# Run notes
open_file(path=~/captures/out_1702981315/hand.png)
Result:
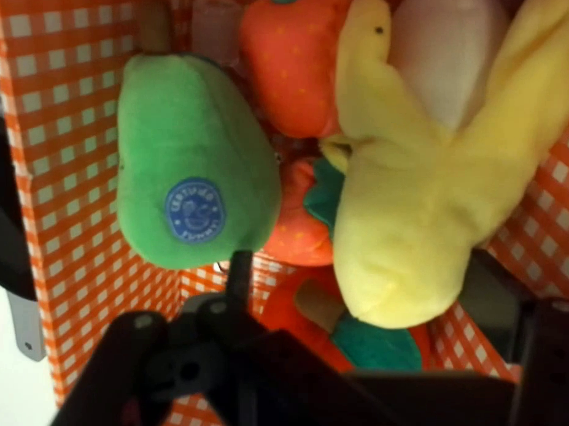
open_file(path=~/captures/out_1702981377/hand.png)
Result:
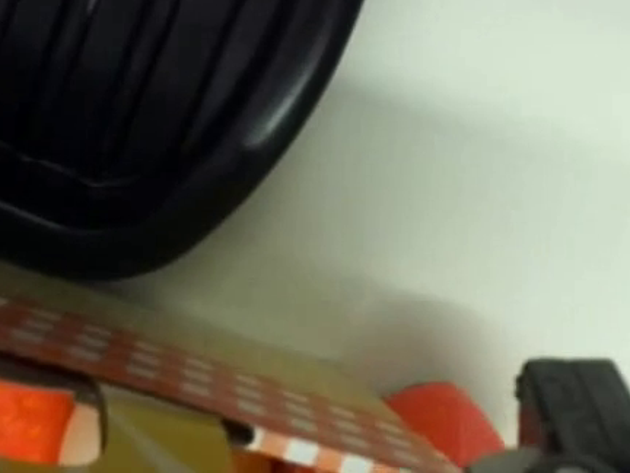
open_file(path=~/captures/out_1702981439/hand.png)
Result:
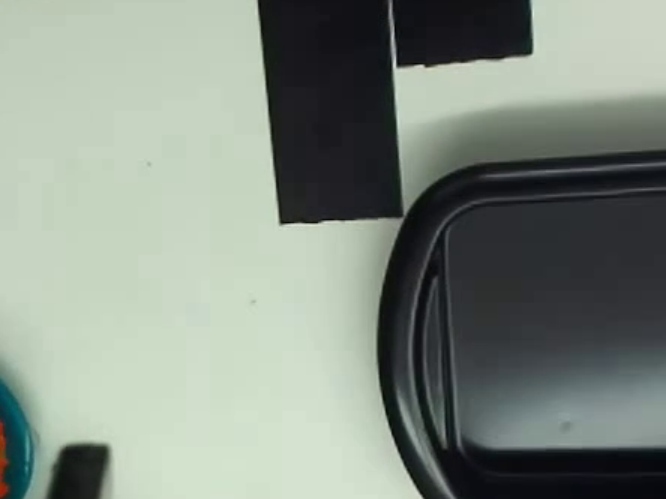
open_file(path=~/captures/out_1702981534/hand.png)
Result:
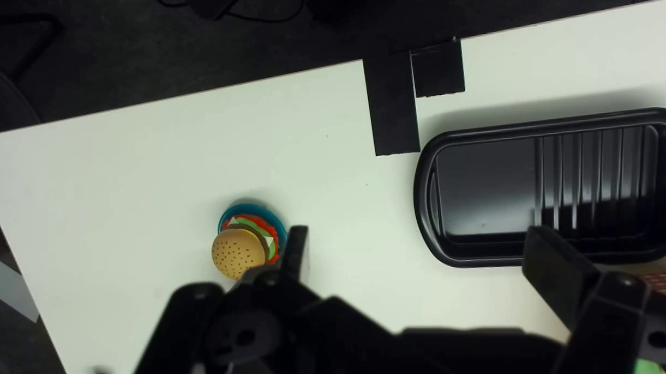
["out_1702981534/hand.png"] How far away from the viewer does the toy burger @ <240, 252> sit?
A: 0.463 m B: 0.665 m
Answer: A
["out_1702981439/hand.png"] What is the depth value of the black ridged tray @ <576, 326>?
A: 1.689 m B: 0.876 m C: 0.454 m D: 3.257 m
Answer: C
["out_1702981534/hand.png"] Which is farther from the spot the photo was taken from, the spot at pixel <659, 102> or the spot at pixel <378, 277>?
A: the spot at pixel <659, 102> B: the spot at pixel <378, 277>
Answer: B
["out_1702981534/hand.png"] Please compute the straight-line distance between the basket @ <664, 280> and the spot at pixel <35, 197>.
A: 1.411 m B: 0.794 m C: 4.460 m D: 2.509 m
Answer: B
